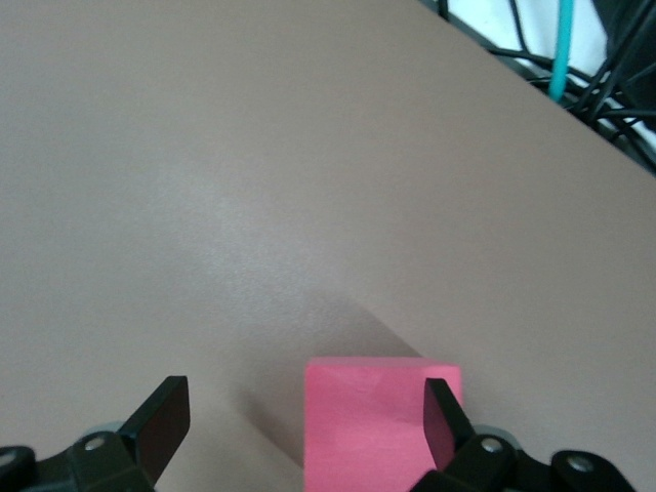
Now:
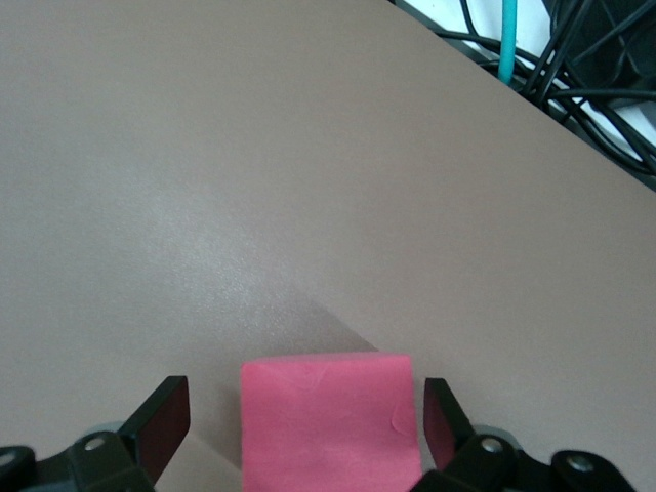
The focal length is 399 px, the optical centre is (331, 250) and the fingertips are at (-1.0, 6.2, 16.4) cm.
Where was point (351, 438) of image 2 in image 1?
[403, 438]
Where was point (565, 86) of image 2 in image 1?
[617, 106]
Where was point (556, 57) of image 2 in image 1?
[610, 77]
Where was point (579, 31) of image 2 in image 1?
[636, 52]
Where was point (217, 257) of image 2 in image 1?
[275, 262]
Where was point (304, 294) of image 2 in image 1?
[354, 300]
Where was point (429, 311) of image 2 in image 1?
[472, 321]
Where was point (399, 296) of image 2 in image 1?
[443, 306]
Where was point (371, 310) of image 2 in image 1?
[417, 318]
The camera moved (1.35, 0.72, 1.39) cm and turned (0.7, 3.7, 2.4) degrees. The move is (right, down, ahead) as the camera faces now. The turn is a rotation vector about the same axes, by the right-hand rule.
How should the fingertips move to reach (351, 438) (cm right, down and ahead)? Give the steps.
Match in image 1: (403, 438)
Lens distortion: small
Corrected for the turn = (403, 438) rotated by (-0.7, -3.7, -2.4) degrees = (385, 439)
Parallax in x = 385 − 351 = 34 px
Pixels from centre = 385 − 331 = 54 px
Depth = (focal length × move right − pixels from centre × move ahead) / parallax = (399 × 1.35 − 54 × 1.39) / 34 = (538.65 − 75.06) / 34 = 463.59 / 34 = 13.6 cm
Right of the camera = (x − centre x) × depth / focal length = (351 − 331) × 13.6 / 399 = 0.7 cm
Down from the camera = (y − centre y) × depth / focal length = (438 − 250) × 13.6 / 399 = 6.4 cm
Offset = (right, down, depth) − fingertips = (0.7, 6.4, 13.6) − (-1.0, 6.2, 16.4) = (1.7, 0.2, -2.8) cm
Between the fingers? maybe
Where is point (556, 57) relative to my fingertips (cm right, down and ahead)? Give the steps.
Match in image 1: (610, 77)
Lens distortion: small
Corrected for the turn = (610, 77) rotated by (-0.7, -3.7, -2.4) degrees = (565, 79)
Parallax in y = 79 − 57 = 22 px
Pixels from centre = 79 − 250 = -171 px
Depth = (focal length × move down − pixels from centre × move ahead) / parallax = (399 × 0.72 − (-171) × 1.39) / 22 = (287.28 − (-237.69)) / 22 = 524.97 / 22 = 23.9 cm
Right of the camera ≈ 13.7 cm
Down from the camera ≈ -11.7 cm
Offset = (right, down, depth) − fingertips = (13.7, -11.7, 23.9) − (-1.0, 6.2, 16.4) = (14.7, -17.9, 7.5) cm
Between the fingers? no
